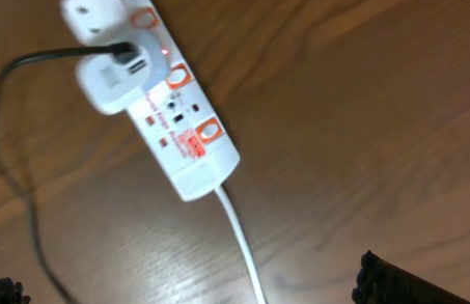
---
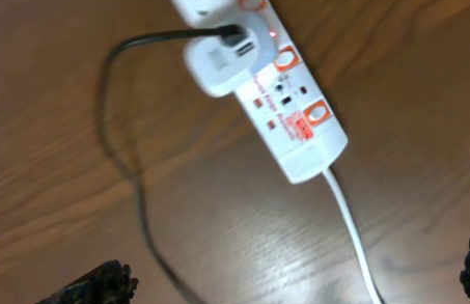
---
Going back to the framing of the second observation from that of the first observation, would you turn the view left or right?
left
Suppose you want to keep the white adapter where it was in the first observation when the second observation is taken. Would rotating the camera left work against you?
yes
